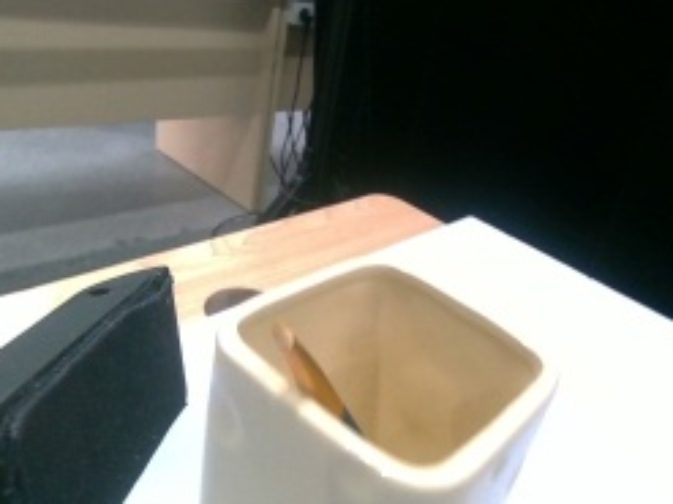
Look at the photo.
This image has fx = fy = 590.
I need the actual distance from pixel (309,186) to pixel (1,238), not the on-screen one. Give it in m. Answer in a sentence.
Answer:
I get 0.83 metres.
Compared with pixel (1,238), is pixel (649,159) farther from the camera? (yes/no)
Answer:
No.
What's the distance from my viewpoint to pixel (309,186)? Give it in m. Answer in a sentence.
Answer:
Pixel (309,186) sits about 1.54 metres away.
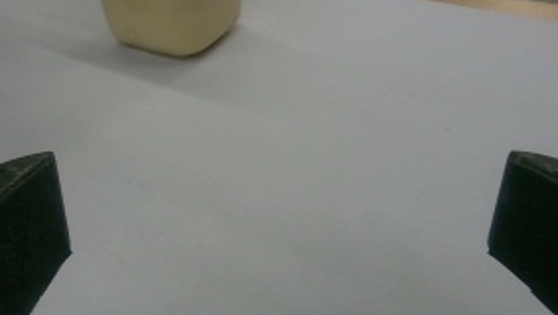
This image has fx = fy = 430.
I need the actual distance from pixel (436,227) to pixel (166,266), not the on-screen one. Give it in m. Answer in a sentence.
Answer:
I get 0.12 metres.
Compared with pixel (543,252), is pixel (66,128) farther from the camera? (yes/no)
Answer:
Yes.
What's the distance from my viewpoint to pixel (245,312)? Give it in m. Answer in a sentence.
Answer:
Pixel (245,312) sits about 0.16 metres away.
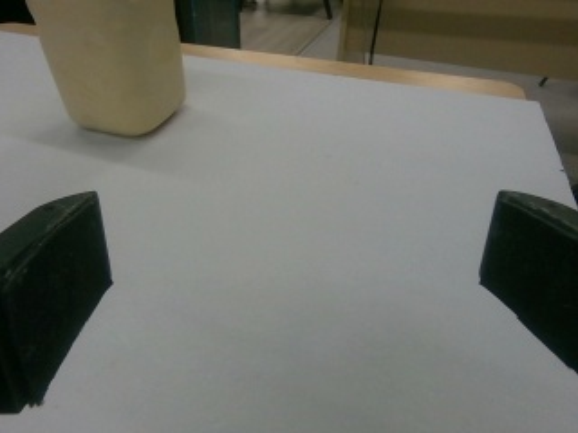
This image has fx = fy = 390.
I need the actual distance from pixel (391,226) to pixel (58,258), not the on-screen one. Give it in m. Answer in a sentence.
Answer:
I get 0.20 metres.
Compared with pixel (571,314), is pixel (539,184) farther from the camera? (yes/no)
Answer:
Yes.
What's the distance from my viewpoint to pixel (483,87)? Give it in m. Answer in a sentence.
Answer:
Pixel (483,87) sits about 0.46 metres away.
